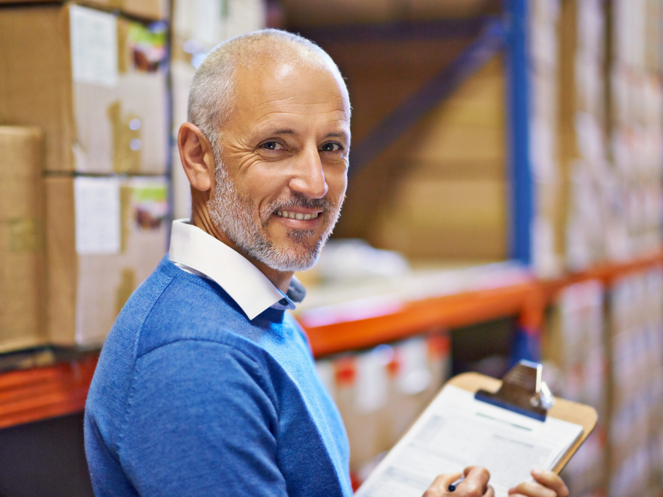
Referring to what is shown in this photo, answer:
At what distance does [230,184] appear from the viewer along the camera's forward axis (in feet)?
3.92

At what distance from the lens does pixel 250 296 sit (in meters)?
1.13

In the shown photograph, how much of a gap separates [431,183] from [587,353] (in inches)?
65.4

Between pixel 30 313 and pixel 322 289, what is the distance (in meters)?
1.57

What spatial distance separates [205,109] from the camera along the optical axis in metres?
1.20

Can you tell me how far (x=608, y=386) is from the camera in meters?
4.73

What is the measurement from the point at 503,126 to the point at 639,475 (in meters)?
3.36

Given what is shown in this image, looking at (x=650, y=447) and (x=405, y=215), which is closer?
(x=405, y=215)

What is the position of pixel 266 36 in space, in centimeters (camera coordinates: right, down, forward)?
(-13, -41, 119)

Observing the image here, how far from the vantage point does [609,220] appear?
4578mm

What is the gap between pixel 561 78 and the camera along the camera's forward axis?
4.08 meters

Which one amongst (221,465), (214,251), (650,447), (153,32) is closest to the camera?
(221,465)

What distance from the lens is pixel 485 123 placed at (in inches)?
150

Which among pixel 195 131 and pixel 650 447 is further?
pixel 650 447

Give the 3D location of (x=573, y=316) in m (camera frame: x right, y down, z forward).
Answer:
(1.62, 0.45, 4.12)

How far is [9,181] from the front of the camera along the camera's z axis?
1472mm

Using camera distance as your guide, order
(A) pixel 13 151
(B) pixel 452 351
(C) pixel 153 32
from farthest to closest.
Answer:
(B) pixel 452 351
(C) pixel 153 32
(A) pixel 13 151

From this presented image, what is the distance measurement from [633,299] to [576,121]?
1931mm

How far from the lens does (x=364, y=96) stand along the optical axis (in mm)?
4227

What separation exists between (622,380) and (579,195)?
164 cm

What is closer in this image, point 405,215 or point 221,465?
point 221,465

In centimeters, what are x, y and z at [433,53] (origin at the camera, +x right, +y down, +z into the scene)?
(65, -125, 395)

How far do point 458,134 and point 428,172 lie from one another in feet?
1.00
